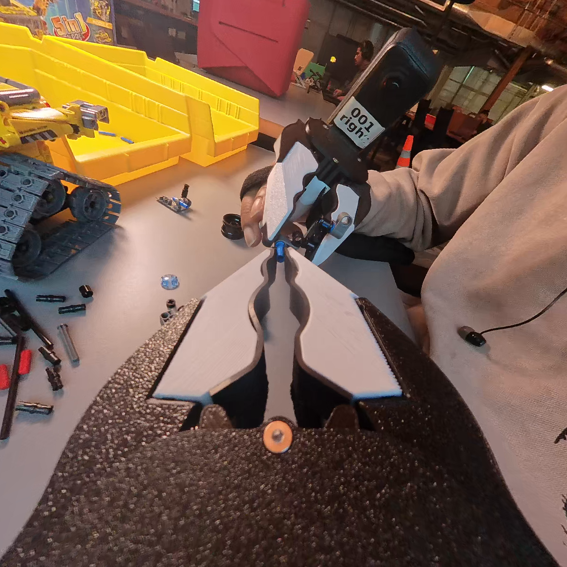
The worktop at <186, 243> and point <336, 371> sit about 0.264 m from each other.
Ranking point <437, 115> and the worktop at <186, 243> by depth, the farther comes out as point <437, 115>.
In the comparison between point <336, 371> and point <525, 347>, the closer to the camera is point <336, 371>.
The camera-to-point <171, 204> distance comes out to 0.333 m.
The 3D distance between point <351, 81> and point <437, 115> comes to 1.703 m.
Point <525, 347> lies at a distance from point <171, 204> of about 0.395 m.
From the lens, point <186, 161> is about 0.446 m away.
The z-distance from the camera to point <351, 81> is 3.829 m.
